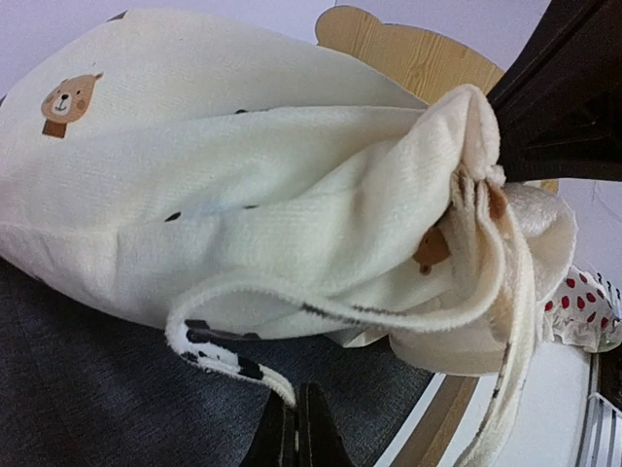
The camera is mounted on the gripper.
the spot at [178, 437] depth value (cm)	14.6
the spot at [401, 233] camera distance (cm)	7.9
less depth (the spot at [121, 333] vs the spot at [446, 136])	spot at [446, 136]
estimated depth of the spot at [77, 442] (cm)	12.0
